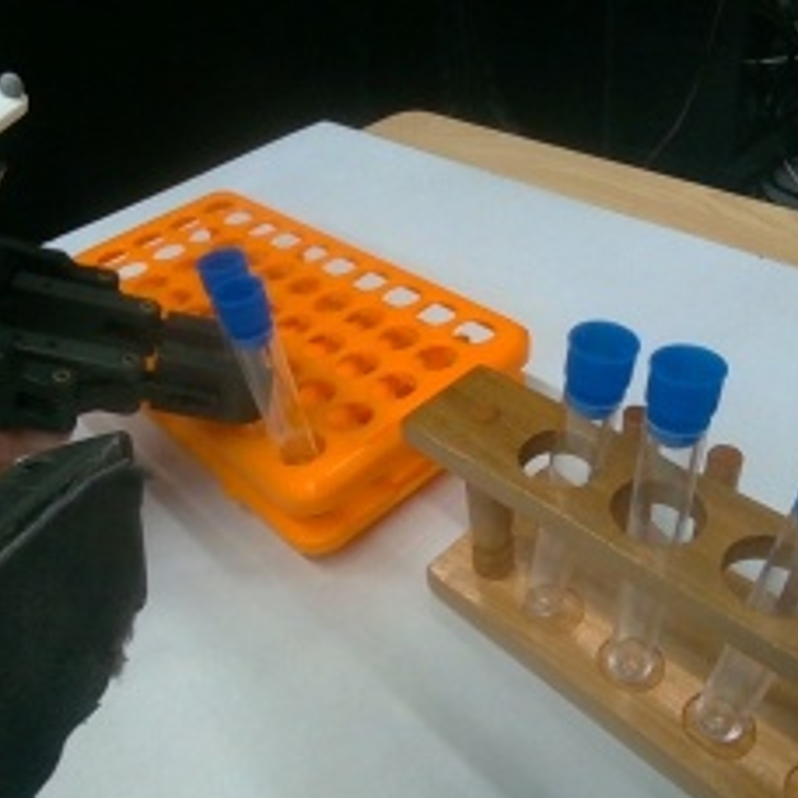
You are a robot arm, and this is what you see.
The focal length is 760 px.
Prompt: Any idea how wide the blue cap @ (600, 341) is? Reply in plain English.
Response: About 14 millimetres across.

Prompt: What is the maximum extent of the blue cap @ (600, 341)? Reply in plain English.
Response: 22 millimetres end to end.

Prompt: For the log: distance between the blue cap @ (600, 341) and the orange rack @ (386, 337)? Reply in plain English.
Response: Looks like 160 millimetres.

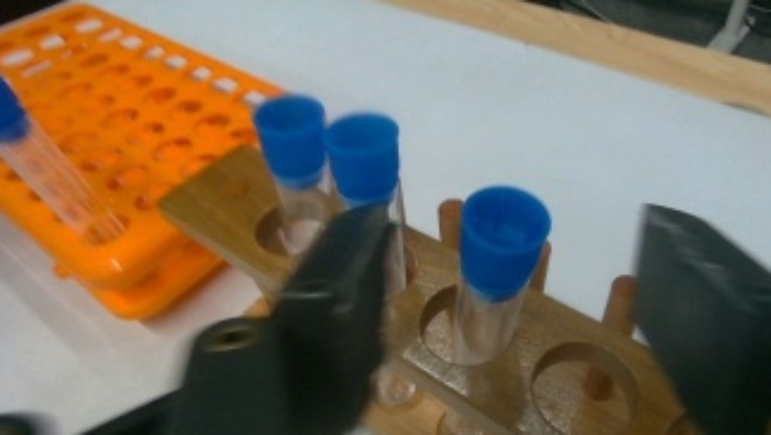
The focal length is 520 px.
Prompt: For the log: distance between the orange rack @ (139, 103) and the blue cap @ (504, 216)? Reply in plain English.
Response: Looks like 246 millimetres.

